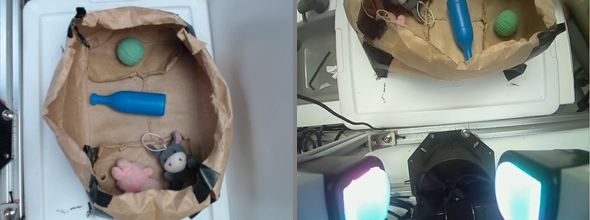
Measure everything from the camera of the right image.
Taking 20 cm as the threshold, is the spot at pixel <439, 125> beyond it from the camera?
yes
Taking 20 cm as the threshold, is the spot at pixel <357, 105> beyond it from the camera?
yes
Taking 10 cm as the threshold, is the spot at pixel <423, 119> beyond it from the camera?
yes
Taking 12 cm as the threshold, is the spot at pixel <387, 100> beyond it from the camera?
yes
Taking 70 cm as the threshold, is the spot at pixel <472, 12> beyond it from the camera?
no
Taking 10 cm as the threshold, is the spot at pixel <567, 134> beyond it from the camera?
yes
